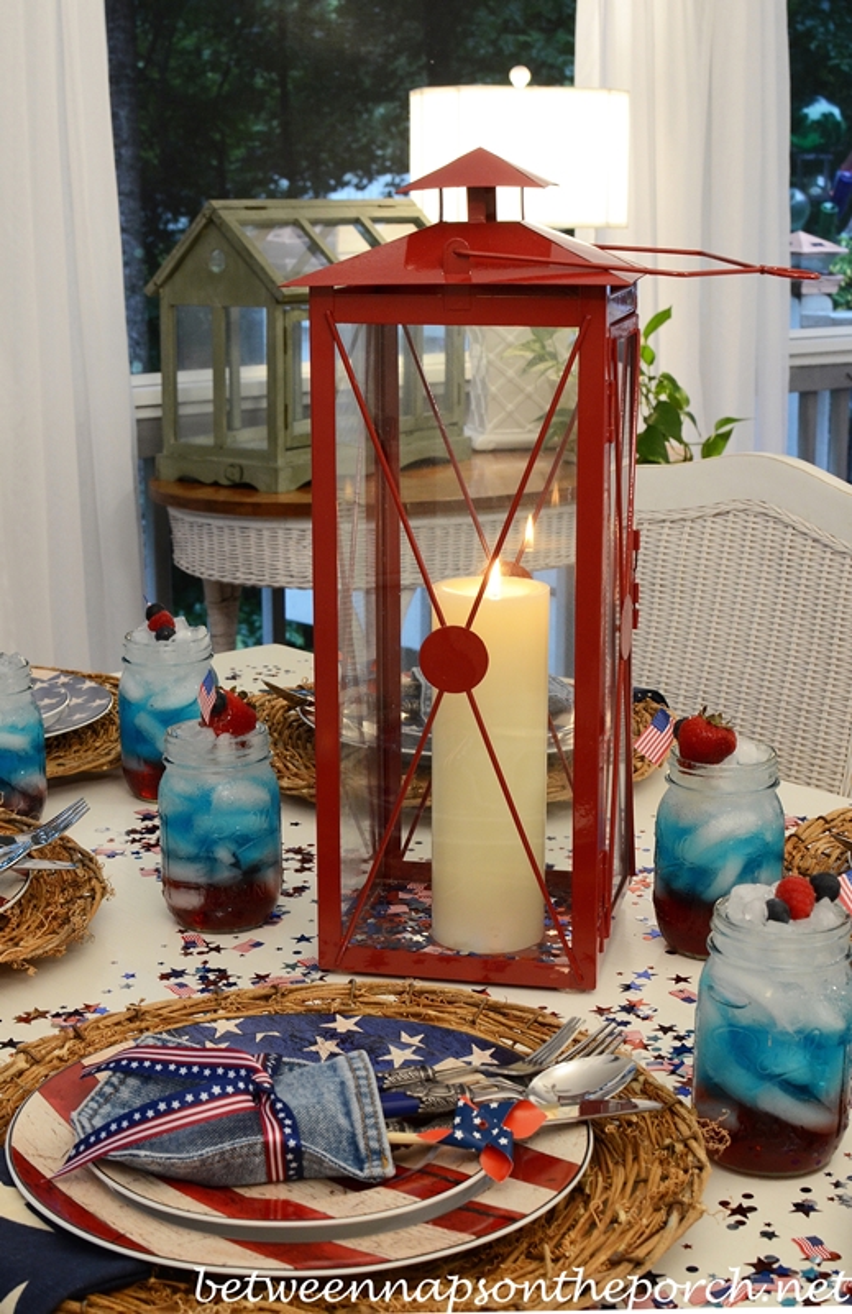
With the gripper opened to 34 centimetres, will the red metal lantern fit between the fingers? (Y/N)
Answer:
Y
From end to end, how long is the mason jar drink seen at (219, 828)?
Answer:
13 centimetres
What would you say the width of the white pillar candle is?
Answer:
7 centimetres
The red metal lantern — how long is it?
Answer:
50 centimetres
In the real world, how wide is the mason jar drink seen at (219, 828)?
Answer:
8 centimetres
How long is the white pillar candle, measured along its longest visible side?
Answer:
23 centimetres
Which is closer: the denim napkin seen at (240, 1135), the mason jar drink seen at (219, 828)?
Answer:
the denim napkin
